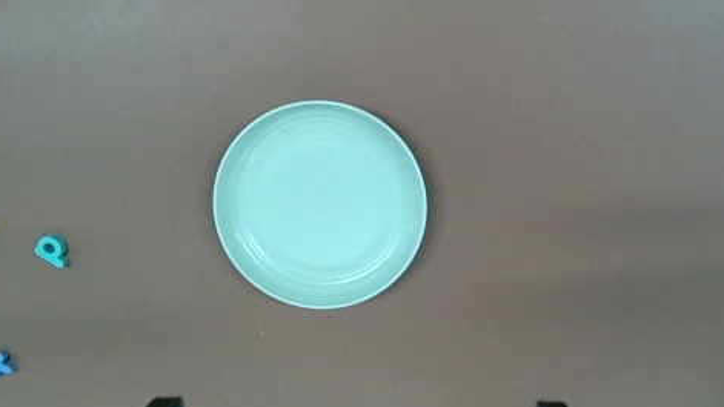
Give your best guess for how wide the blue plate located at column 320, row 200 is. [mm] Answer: Approximately 200 mm.
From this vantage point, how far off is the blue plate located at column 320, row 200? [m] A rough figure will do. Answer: Approximately 0.57 m.
